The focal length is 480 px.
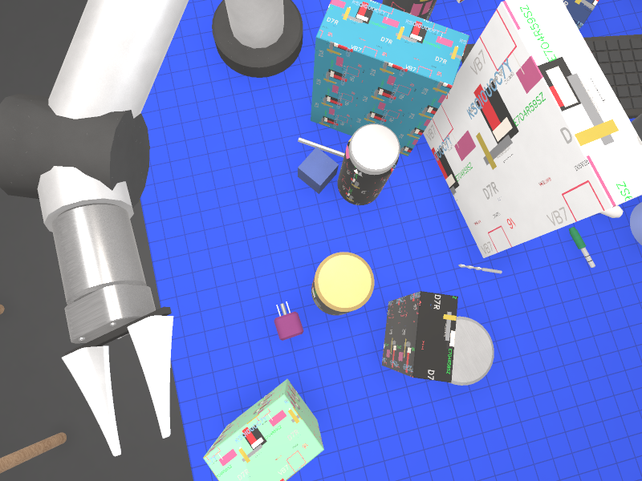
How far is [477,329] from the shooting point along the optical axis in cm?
60.2

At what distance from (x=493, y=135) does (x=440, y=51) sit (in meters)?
0.10

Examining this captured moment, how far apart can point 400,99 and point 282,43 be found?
0.22 m

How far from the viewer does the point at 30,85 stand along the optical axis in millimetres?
1393

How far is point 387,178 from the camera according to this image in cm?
56.3

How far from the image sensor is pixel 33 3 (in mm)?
1443

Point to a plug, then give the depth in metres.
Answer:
(288, 324), 0.591 metres

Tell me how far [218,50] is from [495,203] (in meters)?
0.43

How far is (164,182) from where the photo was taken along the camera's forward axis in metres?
0.65

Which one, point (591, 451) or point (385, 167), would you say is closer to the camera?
point (385, 167)

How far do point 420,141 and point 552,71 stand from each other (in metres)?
0.28

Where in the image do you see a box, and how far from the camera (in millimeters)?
(421,335), 463 millimeters

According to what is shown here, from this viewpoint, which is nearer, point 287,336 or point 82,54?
point 82,54

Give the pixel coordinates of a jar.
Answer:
(367, 163)

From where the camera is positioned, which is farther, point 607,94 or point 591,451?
point 591,451

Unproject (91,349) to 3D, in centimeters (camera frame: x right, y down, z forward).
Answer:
(-19.4, 9.3, 40.3)

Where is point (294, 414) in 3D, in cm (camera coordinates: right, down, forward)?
(-2.5, 16.7, 45.5)

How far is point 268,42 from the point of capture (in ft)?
2.14

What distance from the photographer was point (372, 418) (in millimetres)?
609

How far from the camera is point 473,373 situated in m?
0.59
